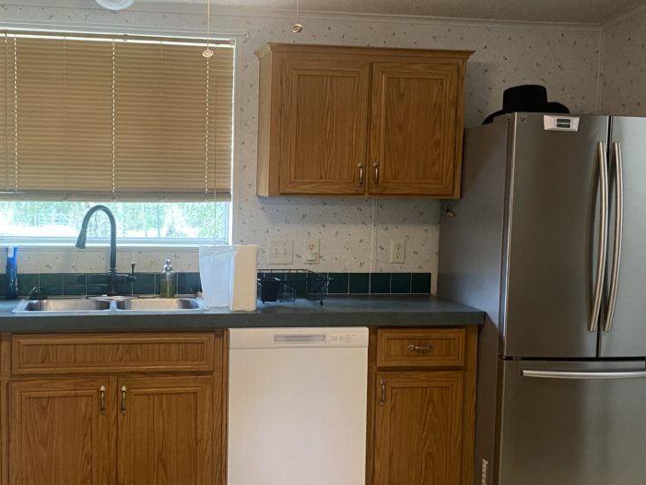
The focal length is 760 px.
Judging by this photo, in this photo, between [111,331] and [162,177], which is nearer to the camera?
[111,331]

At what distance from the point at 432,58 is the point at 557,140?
2.35ft

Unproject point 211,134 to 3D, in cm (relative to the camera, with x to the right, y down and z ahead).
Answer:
(-55, -53, 370)

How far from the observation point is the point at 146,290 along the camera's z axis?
360cm

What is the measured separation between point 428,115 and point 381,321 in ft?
3.25

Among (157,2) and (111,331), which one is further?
(157,2)

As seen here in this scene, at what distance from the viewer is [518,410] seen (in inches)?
128

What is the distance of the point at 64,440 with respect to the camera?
2965 millimetres

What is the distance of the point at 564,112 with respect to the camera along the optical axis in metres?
3.38

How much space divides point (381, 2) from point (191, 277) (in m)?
1.58

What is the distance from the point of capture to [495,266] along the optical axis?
331cm

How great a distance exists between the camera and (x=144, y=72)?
3.59 m

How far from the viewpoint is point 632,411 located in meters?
3.35

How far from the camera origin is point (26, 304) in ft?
10.7

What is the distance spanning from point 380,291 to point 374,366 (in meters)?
0.69

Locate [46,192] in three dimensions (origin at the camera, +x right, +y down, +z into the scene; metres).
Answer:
(-1.31, -0.24, 3.50)

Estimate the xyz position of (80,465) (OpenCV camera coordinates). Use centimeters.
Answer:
(-98, 90, 298)

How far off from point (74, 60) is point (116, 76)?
21cm

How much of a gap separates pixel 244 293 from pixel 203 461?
2.36ft

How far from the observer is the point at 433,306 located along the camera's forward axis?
11.5 feet
